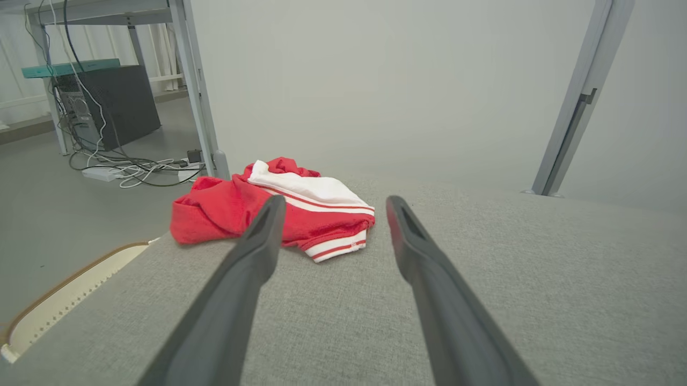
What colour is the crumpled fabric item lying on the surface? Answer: It is red with white parts.
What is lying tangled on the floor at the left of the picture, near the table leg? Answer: It is a tangle of black and white cables.
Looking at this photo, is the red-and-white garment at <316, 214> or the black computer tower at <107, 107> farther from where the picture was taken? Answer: The black computer tower.
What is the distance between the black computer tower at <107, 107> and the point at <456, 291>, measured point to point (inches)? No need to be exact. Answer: Around 81 inches.
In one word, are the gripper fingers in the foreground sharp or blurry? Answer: Blurry
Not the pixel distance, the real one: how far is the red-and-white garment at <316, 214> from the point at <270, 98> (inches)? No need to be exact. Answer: Around 23 inches.
